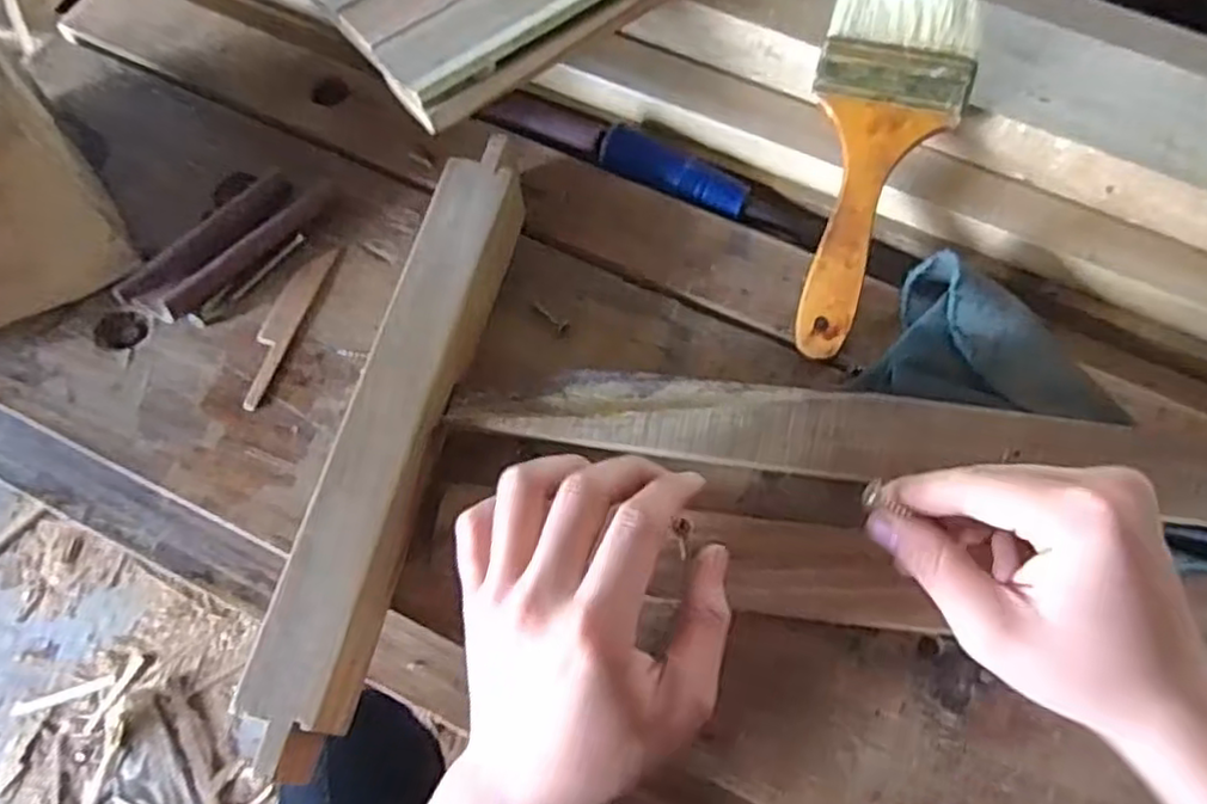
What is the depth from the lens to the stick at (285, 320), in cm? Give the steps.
Edges: (337, 246), (242, 410)
Actual span across the view ≈ 9.7 cm
Span in the image = sqrt((337 - 242)^2 + (410 - 246)^2) = 190 px
Focal length ≈ 790 px
Depth = focal length * actual span / span in the image = 790 * 9.7 / 190 = 40.3 cm
